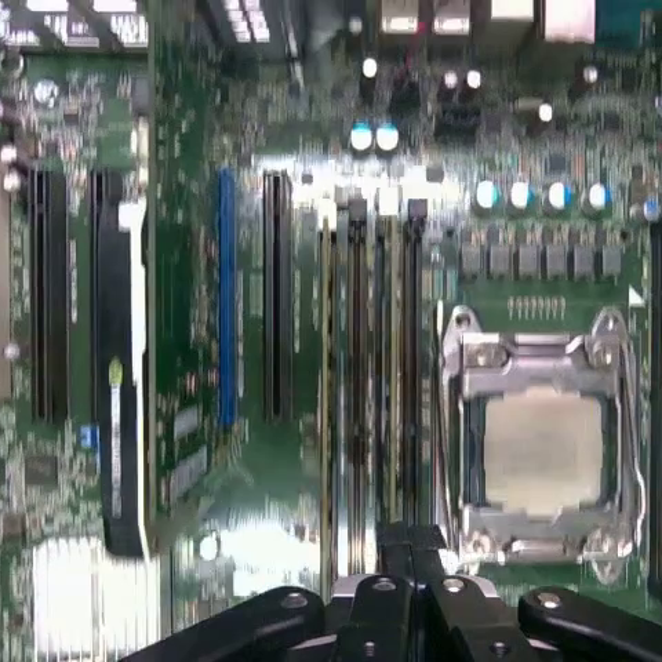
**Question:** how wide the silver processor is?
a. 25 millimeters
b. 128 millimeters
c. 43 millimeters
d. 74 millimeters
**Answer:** c

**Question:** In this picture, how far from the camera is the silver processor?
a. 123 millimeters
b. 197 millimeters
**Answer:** b

